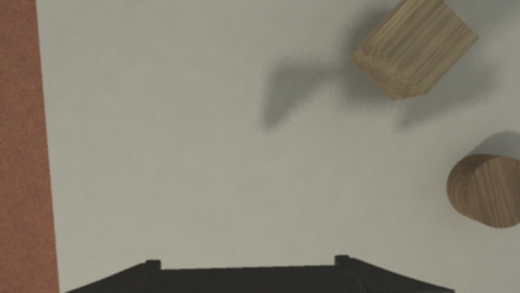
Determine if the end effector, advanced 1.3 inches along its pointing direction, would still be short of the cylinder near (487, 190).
yes
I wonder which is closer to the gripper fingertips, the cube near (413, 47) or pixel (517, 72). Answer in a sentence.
The answer is the cube near (413, 47).
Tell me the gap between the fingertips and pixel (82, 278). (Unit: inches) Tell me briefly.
Looks like 7.3 inches.
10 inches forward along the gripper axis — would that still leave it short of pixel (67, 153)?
no
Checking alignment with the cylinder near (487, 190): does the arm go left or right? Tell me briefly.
Confirmed: right.
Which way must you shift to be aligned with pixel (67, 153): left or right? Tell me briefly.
Left!
